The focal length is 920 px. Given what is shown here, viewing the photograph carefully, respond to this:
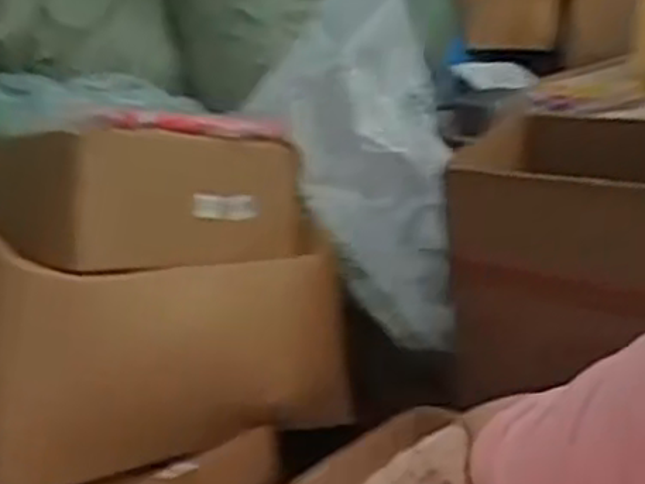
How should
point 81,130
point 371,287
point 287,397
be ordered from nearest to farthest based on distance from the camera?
point 81,130 < point 287,397 < point 371,287

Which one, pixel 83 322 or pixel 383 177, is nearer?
pixel 83 322

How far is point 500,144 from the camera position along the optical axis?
117.2 cm

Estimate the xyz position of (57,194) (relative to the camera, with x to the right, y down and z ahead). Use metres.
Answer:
(-0.343, -0.062, 1.158)

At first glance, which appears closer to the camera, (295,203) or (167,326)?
(167,326)

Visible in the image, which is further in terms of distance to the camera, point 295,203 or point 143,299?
point 295,203

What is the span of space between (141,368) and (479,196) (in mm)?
459

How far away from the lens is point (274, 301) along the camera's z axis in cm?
121.2

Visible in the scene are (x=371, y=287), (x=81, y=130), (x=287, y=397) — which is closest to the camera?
(x=81, y=130)

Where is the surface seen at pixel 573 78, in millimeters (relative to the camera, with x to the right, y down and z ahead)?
(541, -356, 2037)

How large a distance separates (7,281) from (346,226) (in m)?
0.53

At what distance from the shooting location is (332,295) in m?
1.30

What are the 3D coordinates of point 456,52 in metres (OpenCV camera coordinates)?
(0.263, -0.373, 1.826)

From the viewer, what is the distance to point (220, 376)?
119.1 centimetres

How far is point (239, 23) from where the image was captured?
148.1 cm

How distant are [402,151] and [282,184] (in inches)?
7.31

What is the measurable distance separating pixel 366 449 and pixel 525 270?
0.28 m

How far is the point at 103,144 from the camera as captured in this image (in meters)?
1.08

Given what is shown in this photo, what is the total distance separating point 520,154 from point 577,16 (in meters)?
0.98

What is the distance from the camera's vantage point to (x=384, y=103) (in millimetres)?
1317

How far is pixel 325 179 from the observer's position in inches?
51.99

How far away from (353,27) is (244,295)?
1.278 feet

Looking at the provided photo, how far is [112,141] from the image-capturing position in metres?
1.07
